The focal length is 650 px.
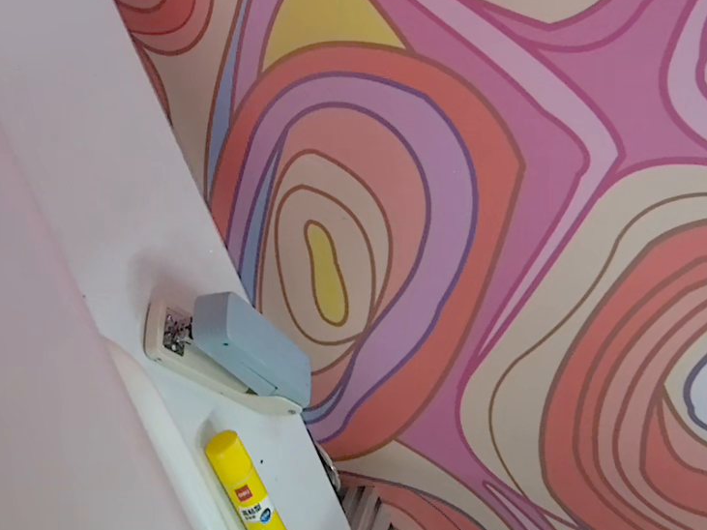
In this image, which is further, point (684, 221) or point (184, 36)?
point (184, 36)

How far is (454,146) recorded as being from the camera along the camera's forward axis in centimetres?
51.9

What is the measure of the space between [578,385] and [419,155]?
8.19 inches

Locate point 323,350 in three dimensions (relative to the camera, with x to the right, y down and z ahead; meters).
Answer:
(-0.034, 0.074, 0.630)

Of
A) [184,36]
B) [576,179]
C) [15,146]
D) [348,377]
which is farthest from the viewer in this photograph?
[348,377]

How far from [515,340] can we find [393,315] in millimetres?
95

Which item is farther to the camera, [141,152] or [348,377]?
[348,377]

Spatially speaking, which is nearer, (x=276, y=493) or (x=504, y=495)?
(x=276, y=493)

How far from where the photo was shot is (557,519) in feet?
2.060

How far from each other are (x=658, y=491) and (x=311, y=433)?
0.931 feet

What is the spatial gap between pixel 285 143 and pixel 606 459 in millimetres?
347

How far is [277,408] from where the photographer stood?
0.521m

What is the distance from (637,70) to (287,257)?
0.294 m

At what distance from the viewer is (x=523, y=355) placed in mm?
573

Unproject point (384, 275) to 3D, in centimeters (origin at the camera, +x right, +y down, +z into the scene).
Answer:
(2.0, 0.7, 57.9)

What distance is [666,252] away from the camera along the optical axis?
51.1cm

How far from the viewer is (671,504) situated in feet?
1.934

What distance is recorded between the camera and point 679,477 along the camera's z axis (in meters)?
0.578

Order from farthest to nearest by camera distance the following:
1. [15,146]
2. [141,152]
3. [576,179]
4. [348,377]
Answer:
[348,377] → [576,179] → [141,152] → [15,146]

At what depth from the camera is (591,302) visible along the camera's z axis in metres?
0.540

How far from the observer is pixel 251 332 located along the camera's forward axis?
43.8 centimetres

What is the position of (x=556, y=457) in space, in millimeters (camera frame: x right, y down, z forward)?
(155, 146, 603)

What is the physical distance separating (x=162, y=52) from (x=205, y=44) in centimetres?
4.5
